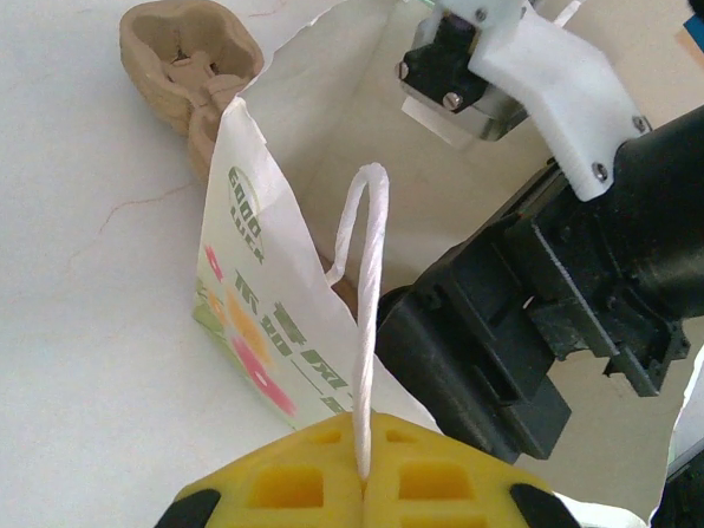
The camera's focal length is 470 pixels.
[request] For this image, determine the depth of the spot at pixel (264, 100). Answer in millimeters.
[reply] 195 millimeters
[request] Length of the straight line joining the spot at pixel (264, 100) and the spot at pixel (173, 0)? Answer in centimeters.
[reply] 29.2 centimeters
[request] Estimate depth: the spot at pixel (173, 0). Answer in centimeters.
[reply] 40.6 centimeters
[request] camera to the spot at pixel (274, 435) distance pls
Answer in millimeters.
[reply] 366 millimeters
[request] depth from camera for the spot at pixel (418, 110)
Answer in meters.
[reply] 0.234 meters
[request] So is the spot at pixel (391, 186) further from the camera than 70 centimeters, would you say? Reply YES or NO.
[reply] NO
